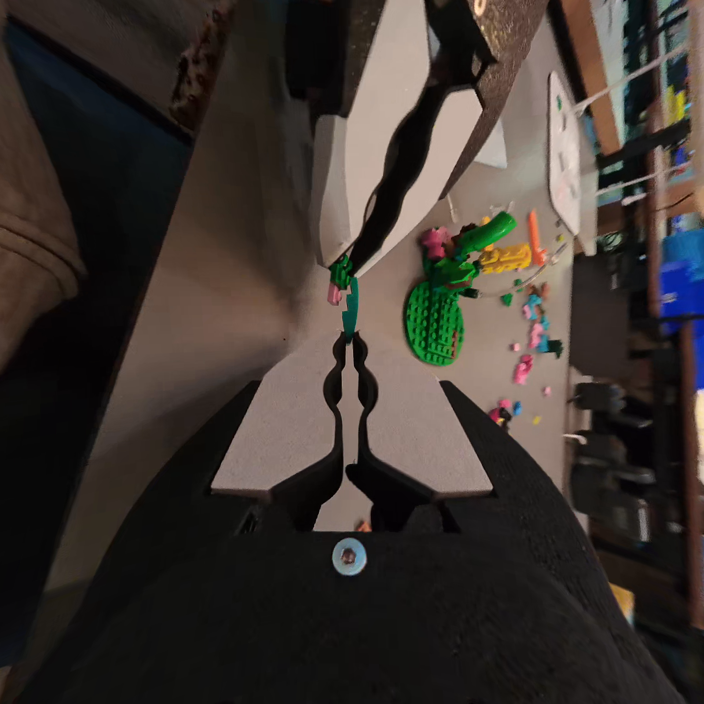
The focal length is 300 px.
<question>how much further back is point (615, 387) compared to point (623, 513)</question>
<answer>Roughly 7 cm.</answer>
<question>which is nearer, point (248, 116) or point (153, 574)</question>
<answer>Pretty sure it's point (153, 574).</answer>
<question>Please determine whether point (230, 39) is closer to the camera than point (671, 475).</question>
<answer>yes</answer>
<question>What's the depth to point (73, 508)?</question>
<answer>About 10 cm.</answer>
